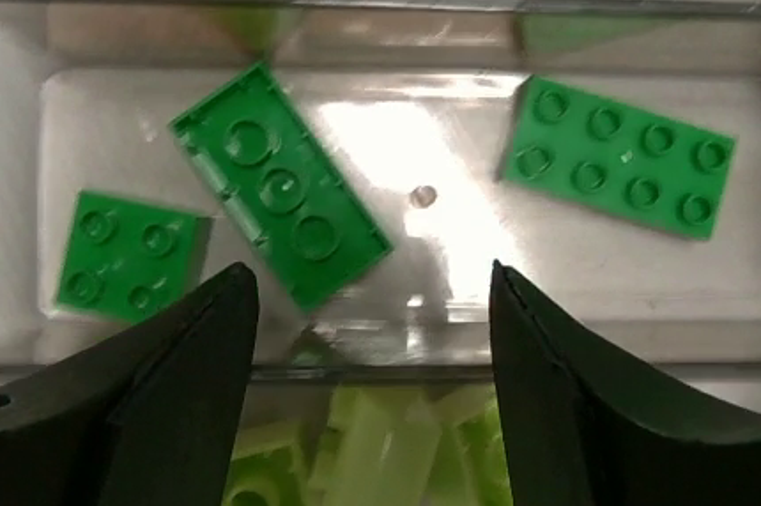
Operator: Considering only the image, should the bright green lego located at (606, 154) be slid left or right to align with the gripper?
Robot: Left
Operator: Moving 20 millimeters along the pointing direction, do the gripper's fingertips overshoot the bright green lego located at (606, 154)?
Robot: No
